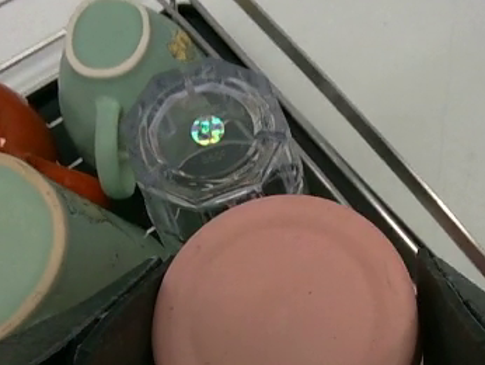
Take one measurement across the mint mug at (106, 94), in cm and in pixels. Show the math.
True size: about 8.3 cm
Edges: (79, 151), (149, 10)
Size in the image = sqrt((149 - 79)^2 + (151 - 10)^2) = 157 px
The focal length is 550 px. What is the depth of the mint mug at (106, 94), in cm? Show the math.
Depth = focal length * true size / size in the image = 550 * 8.3 / 157 = 29.1 cm
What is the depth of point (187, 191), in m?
0.21
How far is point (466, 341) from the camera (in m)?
0.10
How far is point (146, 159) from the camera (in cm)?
21.3
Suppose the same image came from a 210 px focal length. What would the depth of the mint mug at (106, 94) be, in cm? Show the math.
Depth = focal length * true size / size in the image = 210 * 8.3 / 157 = 11.1 cm
